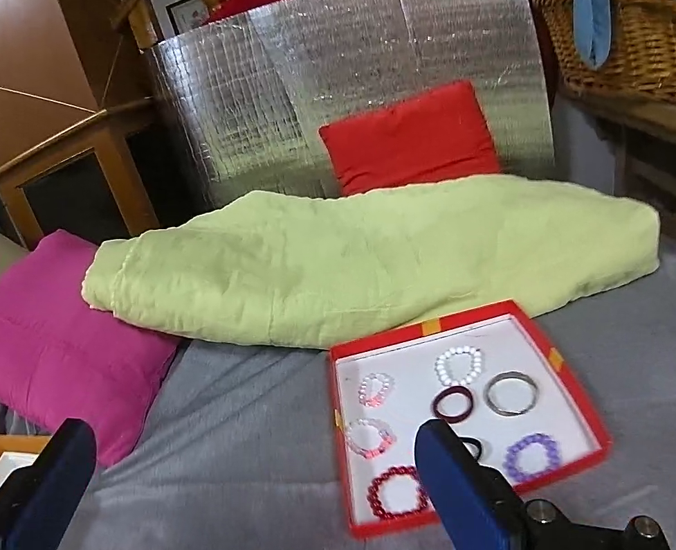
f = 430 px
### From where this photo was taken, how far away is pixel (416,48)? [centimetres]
Pixel (416,48) sits about 94.9 centimetres away.

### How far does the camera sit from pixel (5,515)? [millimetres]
I'd estimate 55 millimetres.

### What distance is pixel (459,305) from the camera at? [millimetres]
I'd say 577 millimetres.

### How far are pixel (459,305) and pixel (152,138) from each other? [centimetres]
Looks like 88.7 centimetres.

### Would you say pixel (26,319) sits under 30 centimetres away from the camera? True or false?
False

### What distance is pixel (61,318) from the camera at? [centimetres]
It's about 54.4 centimetres away.

